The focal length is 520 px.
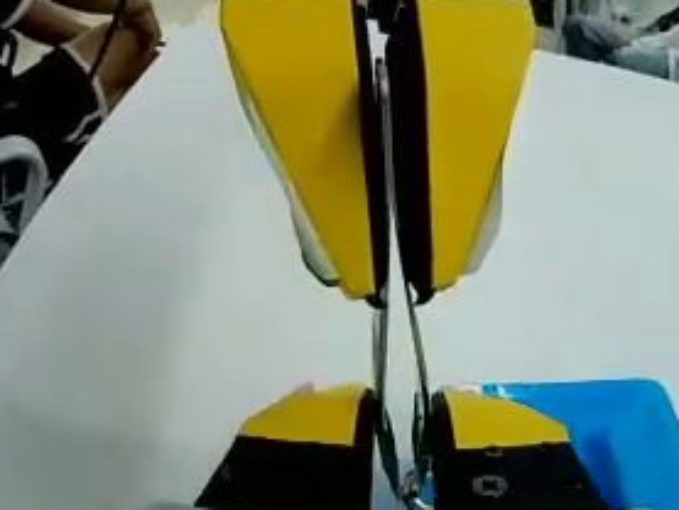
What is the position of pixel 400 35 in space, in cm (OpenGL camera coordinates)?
(1.0, 3.6, -8.0)

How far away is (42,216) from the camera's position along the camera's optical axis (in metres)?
0.324

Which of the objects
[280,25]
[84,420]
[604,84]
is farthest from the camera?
[604,84]

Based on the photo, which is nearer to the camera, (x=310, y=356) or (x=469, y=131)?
(x=469, y=131)

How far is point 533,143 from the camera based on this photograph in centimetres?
49.0

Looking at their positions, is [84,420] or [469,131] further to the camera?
[84,420]

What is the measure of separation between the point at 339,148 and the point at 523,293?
0.287 meters

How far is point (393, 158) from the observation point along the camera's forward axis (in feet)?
0.273

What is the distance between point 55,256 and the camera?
30.1 cm

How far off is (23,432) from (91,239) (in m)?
0.144

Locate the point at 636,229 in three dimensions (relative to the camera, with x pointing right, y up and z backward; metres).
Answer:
(0.256, 0.014, -0.399)

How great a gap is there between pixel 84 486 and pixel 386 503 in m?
0.139

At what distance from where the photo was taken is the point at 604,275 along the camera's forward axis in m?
0.353

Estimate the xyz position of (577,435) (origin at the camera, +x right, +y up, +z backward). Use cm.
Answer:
(12.1, -10.1, -24.4)

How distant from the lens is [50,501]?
0.634ft

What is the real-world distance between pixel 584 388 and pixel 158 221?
0.912 feet

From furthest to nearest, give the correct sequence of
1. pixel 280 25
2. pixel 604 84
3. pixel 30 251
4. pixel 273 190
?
1. pixel 604 84
2. pixel 273 190
3. pixel 30 251
4. pixel 280 25

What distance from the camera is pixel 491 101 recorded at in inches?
3.02

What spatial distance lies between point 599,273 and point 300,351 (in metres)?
0.228

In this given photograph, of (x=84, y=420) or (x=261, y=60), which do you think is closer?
(x=261, y=60)

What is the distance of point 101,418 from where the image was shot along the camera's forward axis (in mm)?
232

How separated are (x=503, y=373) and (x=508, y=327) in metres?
0.037

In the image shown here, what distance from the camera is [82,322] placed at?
0.888ft
